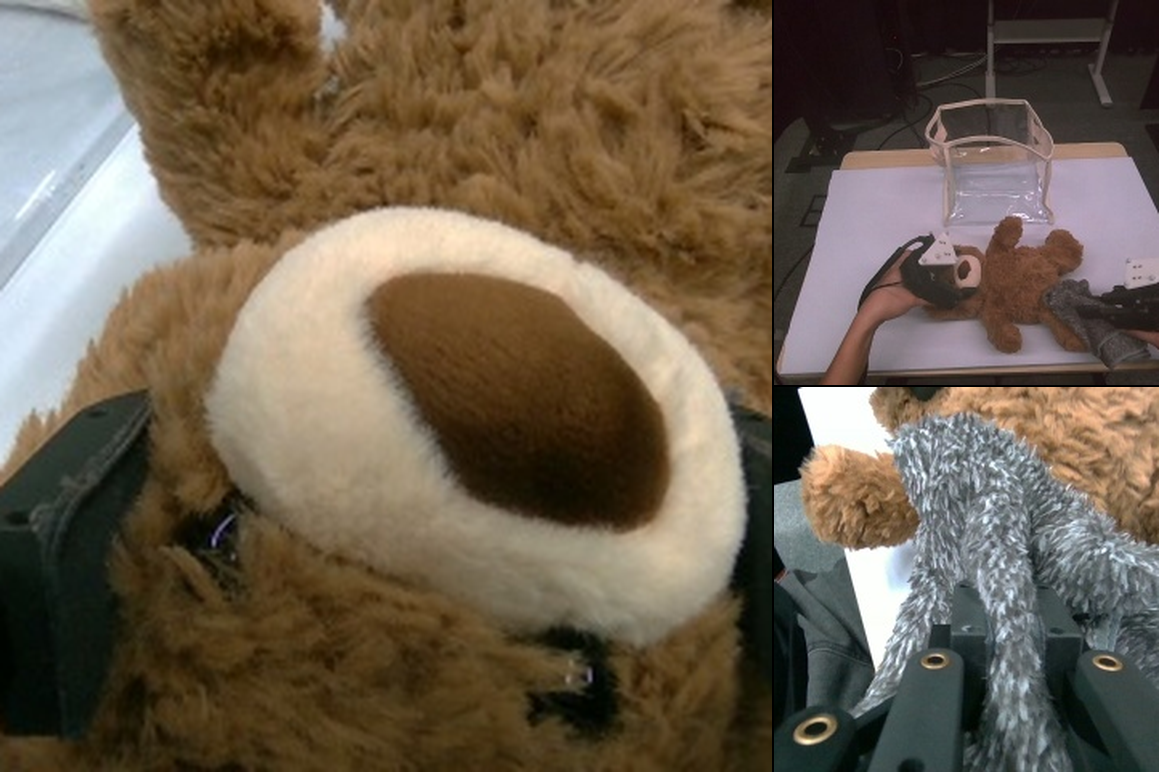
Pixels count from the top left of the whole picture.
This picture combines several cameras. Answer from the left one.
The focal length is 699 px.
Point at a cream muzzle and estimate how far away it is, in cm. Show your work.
Pixel: (320, 406)
Edges: (243, 313), (743, 527)
Apparent size = √((743 - 243)² + (527 - 313)²) = 544 px
True size ≈ 6.2 cm
Depth = focal length · true size / apparent size = 699 · 6.2 / 544 = 8.0 cm
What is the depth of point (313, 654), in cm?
7.7
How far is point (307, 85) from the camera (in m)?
0.17
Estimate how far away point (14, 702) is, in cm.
6.8
